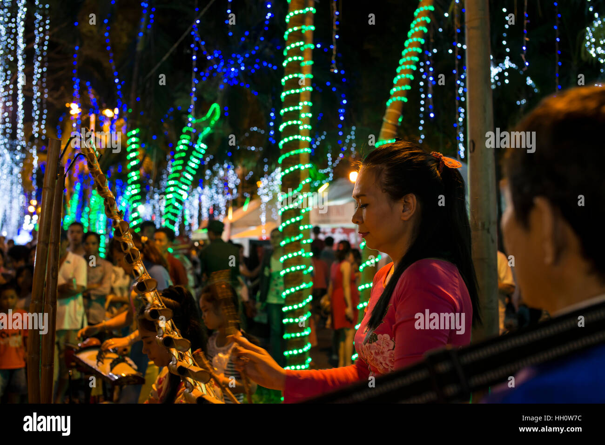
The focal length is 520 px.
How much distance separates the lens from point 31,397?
8.29 ft

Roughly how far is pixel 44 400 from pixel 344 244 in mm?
6676

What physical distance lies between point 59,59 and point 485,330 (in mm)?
16384

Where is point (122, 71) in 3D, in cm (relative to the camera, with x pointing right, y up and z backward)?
(-422, 355, -1208)

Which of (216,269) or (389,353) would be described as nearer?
(389,353)

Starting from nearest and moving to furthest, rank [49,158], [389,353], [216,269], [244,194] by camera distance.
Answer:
[389,353] → [49,158] → [216,269] → [244,194]

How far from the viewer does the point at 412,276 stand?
175cm

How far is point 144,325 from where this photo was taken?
321 centimetres

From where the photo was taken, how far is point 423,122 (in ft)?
36.2

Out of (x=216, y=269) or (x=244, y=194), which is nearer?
(x=216, y=269)

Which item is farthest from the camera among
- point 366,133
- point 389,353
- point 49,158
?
point 366,133

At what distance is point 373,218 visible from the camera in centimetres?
200

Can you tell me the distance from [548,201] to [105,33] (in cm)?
1374

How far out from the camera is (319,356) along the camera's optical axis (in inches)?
369

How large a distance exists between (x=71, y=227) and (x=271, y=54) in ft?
17.3

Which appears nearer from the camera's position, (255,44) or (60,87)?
(255,44)

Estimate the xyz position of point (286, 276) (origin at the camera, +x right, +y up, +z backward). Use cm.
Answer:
(-15, -53, -499)

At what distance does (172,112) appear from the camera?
43.9ft

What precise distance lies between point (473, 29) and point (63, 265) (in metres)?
5.56

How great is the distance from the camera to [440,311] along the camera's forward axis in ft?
5.48

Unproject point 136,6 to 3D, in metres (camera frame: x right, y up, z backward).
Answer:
(-3.92, 5.10, -12.13)

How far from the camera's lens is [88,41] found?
42.9ft

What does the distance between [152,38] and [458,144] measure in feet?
21.8
